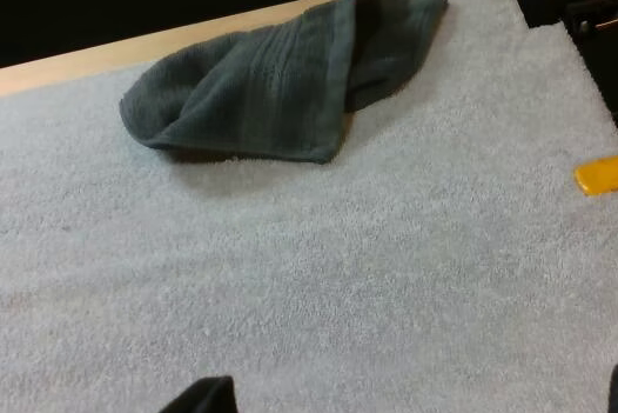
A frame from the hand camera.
<question>How long is the cloth at (270, 91) in actual size? Tell me briefly.</question>
<answer>I make the cloth at (270, 91) about 235 millimetres.</answer>
